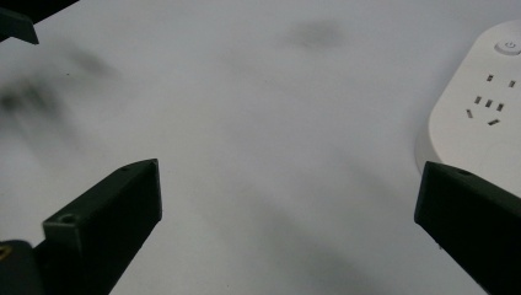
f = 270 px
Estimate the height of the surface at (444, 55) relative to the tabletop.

About 0.0 cm

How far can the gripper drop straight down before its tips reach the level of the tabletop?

About 8.8 cm

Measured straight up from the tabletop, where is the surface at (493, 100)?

About 2.9 cm

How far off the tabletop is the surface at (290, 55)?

About 0.0 cm

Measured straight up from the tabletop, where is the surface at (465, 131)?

About 3.0 cm

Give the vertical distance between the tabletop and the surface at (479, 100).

About 2.7 cm

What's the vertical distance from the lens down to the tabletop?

About 18.5 cm

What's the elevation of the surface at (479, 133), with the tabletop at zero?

About 3.0 cm

